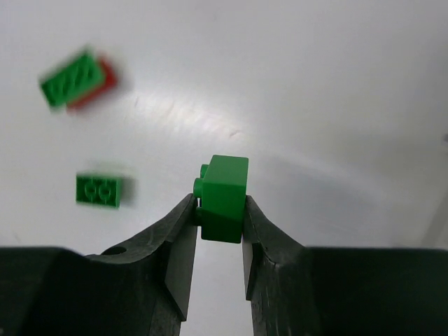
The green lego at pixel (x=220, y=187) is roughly 2 centimetres across.
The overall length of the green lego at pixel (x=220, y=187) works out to 4 centimetres.
